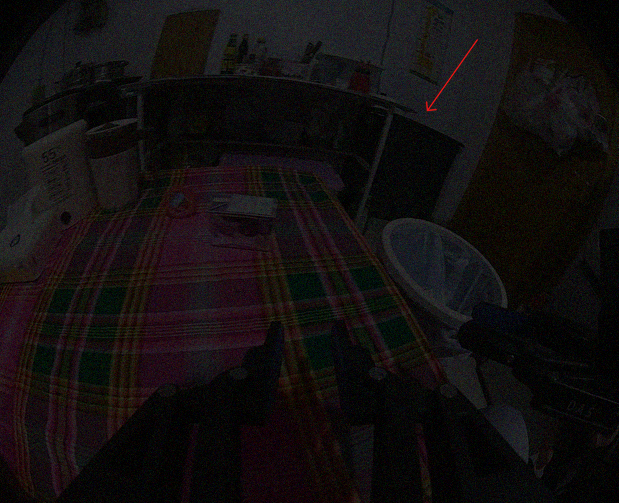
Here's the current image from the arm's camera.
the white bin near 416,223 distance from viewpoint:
0.402 meters
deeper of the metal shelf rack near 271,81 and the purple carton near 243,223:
The metal shelf rack
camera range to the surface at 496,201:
1.077 meters
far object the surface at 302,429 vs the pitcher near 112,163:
The pitcher near 112,163
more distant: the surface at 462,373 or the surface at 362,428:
The surface at 462,373
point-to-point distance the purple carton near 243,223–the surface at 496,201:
1.533 meters
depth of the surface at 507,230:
1.009 meters
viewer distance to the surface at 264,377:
0.079 meters
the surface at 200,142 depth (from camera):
0.962 meters
